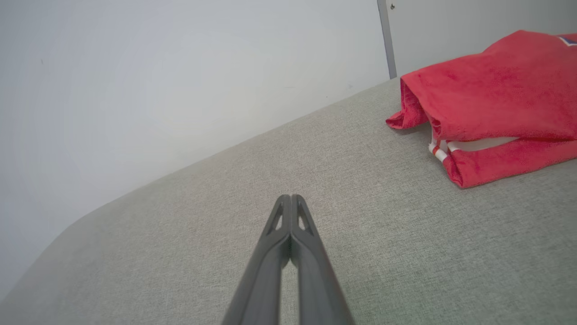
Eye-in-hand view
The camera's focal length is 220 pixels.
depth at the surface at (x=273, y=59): 53.7 centimetres
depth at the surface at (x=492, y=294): 12.5 centimetres
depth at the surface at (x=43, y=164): 68.7 centimetres
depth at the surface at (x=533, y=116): 16.3 centimetres
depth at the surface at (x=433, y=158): 20.9 centimetres
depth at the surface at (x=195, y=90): 57.3 centimetres
